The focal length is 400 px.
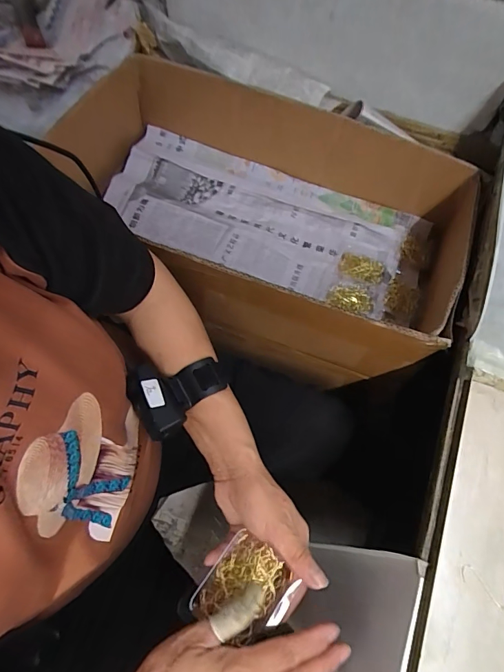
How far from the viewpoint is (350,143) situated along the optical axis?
0.625 m

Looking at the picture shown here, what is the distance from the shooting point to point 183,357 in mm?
390

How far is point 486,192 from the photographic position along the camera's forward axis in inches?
22.39

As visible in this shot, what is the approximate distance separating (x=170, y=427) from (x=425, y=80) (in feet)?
2.111

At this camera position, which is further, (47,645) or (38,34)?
(38,34)

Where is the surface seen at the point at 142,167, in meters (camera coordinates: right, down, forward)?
(-0.189, -0.291, 0.695)

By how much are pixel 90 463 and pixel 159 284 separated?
0.575 ft

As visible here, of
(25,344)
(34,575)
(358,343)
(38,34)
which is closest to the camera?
(25,344)

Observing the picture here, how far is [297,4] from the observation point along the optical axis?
61.3 centimetres

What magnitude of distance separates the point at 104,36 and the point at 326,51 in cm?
35.0

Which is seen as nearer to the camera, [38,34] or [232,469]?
[232,469]

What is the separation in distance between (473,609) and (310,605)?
14.1 centimetres

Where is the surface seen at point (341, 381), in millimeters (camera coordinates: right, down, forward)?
(138, 70, 622)

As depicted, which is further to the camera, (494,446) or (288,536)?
(494,446)

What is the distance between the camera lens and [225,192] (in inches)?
27.75

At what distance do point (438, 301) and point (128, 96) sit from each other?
0.579 m

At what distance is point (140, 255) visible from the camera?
1.255 feet

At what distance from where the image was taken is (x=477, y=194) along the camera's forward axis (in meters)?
0.586

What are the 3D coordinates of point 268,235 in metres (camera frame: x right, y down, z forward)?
(0.027, -0.167, 0.672)

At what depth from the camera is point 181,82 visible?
62.8 centimetres

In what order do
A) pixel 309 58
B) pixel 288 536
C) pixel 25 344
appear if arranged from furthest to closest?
pixel 309 58 > pixel 288 536 > pixel 25 344

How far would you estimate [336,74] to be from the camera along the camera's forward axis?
2.185 feet

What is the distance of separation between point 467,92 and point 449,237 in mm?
220
